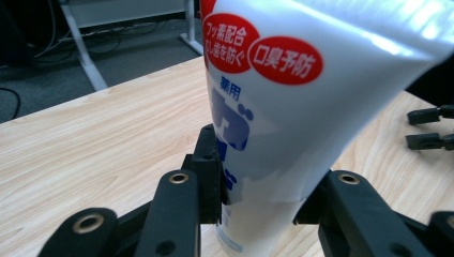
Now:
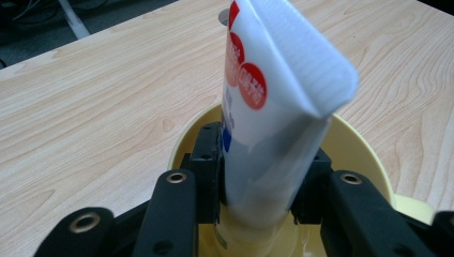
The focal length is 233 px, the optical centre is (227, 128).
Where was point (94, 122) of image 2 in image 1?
[140, 136]
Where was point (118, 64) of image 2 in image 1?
[154, 100]
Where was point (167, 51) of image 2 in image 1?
[187, 93]
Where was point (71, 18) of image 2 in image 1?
[85, 60]
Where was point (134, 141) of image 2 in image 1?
[167, 149]
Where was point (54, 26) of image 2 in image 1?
[67, 65]
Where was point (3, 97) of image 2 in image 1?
[76, 118]
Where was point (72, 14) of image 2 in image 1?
[86, 57]
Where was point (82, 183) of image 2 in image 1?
[134, 173]
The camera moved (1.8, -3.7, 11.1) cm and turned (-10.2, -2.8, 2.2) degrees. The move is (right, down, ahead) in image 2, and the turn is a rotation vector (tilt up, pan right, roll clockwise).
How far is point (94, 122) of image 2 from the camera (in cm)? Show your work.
In image 1: (140, 136)
Lens distortion: small
Without the rotation = (140, 136) rotated by (10.2, 2.8, -2.2) degrees = (152, 98)
Disparity in x = 152 - 94 = 58 px
Pixels from centre = 152 - 227 = -75 px
Depth = (focal length · move right - pixels from centre · move ahead) / disparity = (233 · 1.8 - (-75) · 11.1) / 58 = (419.4 - (-832.5)) / 58 = 1251.9 / 58 = 21.6 cm
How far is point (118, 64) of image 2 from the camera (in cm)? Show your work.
In image 1: (154, 100)
Lens distortion: small
Without the rotation = (154, 100) rotated by (10.2, 2.8, -2.2) degrees = (162, 60)
Disparity in x = 162 - 118 = 44 px
Pixels from centre = 162 - 227 = -65 px
Depth = (focal length · move right - pixels from centre · move ahead) / disparity = (233 · 1.8 - (-65) · 11.1) / 44 = (419.4 - (-721.5)) / 44 = 1140.9 / 44 = 25.9 cm
